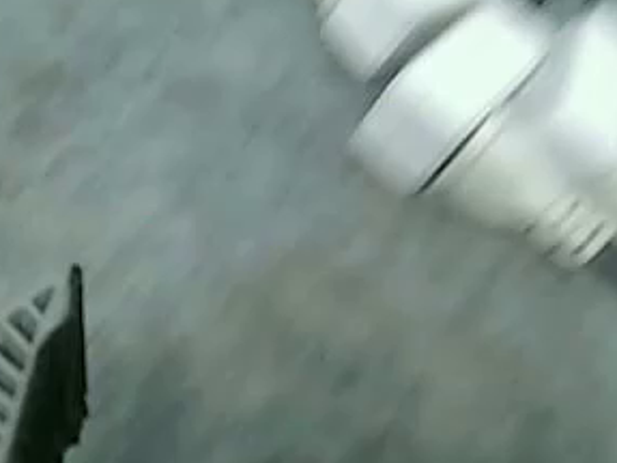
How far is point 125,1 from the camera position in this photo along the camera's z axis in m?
0.184

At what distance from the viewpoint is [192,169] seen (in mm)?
179

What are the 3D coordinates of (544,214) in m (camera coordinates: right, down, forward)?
(0.047, -0.004, 0.207)

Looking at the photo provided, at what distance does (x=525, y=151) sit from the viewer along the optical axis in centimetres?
20.4

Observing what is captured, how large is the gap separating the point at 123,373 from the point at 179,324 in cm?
1.3

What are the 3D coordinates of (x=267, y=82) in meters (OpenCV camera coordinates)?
(-0.008, -0.029, 0.193)

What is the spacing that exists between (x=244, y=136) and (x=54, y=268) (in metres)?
0.046

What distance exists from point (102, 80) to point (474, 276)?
8.3 cm

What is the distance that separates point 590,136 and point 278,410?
0.088 m

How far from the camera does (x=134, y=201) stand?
17.2 cm

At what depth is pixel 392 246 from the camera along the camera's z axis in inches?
7.67

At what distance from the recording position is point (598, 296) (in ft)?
0.705

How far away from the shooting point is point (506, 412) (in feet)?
0.645

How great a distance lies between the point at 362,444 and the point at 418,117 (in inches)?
2.48

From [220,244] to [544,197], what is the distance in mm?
70

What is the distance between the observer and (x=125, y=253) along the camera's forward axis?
16.9 centimetres

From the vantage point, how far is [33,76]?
6.70 inches

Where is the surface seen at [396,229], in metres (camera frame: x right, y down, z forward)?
(0.017, -0.001, 0.196)
